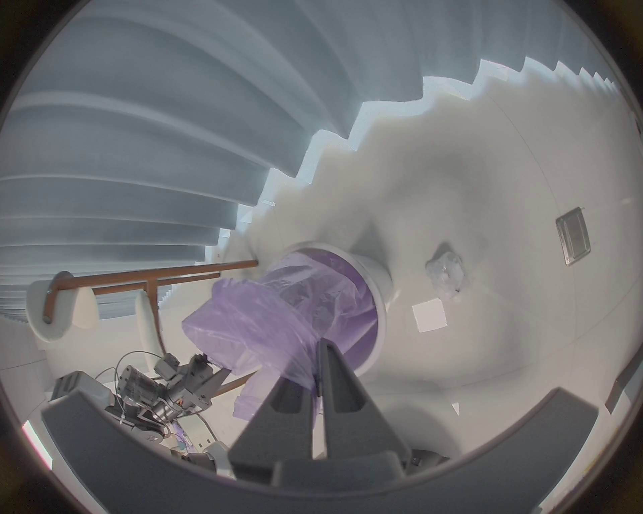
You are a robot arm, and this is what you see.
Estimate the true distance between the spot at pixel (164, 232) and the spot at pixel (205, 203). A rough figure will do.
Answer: about 24 centimeters
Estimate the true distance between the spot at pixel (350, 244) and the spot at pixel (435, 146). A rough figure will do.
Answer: about 35 centimeters
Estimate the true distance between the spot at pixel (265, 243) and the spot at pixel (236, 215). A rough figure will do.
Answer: about 20 centimeters
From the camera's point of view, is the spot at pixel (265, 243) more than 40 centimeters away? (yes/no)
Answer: yes
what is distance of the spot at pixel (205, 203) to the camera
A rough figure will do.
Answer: about 56 centimeters
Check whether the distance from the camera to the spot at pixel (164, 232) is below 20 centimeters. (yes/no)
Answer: no
